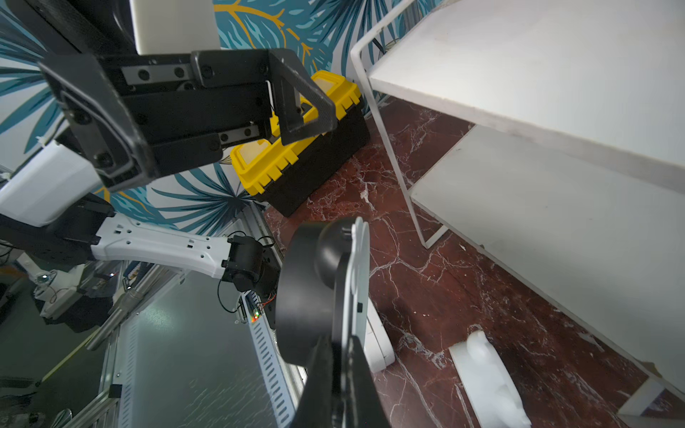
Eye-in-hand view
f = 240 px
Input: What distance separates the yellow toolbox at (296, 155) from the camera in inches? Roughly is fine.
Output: ~23 inches
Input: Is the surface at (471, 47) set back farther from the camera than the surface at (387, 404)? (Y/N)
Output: N
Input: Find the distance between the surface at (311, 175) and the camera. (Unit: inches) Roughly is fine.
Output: ~25 inches
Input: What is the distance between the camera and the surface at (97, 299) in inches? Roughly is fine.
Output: ~45 inches
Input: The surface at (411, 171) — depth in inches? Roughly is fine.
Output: ~22 inches
